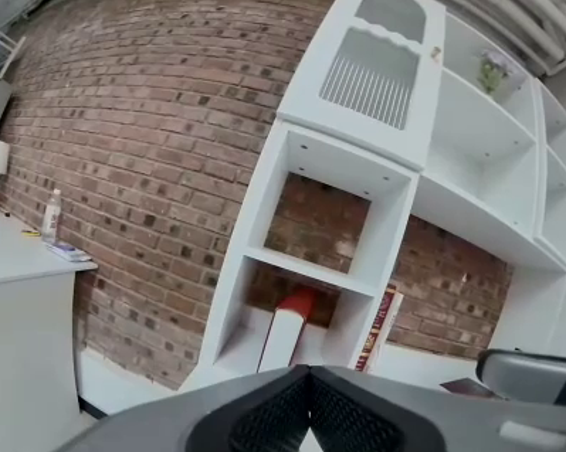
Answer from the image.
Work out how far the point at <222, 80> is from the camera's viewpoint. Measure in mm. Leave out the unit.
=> 742
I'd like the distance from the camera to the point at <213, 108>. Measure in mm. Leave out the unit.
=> 732
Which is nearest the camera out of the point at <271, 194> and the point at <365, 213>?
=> point at <271, 194>
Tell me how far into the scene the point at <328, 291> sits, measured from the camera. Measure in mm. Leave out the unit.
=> 630
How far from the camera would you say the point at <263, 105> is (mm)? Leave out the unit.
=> 725
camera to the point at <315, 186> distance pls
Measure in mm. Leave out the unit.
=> 682
